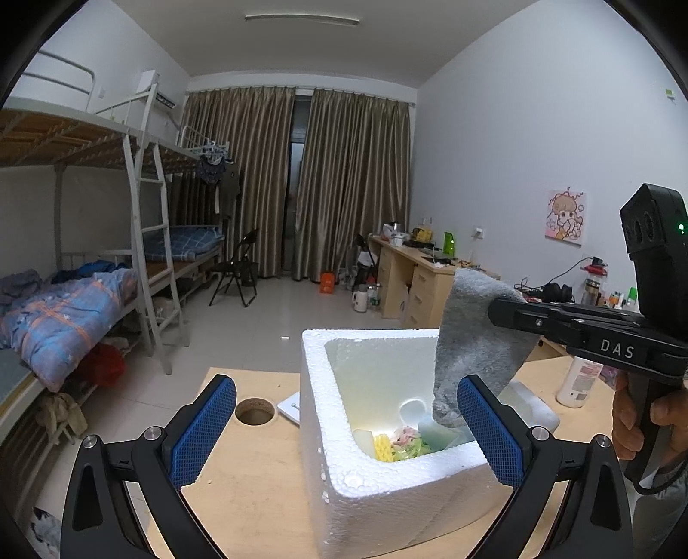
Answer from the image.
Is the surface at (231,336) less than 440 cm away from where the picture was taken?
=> Yes.
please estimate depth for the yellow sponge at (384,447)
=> Around 26.2 cm.
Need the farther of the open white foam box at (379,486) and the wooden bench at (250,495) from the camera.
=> The wooden bench.
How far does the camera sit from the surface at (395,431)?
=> Around 29.0 cm.
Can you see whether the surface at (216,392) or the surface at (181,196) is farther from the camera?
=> The surface at (181,196).
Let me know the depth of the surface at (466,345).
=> Around 17.9 cm.
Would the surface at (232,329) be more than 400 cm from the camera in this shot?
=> No.
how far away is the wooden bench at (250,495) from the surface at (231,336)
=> Around 190.6 cm.
